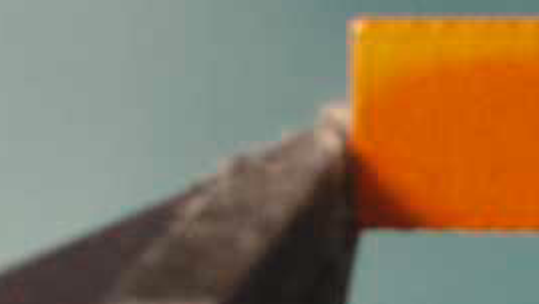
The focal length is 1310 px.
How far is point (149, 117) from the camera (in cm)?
29.3
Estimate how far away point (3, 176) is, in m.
0.29
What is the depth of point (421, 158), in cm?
14.5
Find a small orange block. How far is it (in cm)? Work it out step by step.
Pixel: (453, 123)
Endpoints: (456, 19), (456, 230)
Span in the image = 230 - 19 = 211 px
Physical span ≈ 2.3 cm
Depth = focal length × physical span / span in the image = 1310 × 2.3 / 211 = 14.3 cm
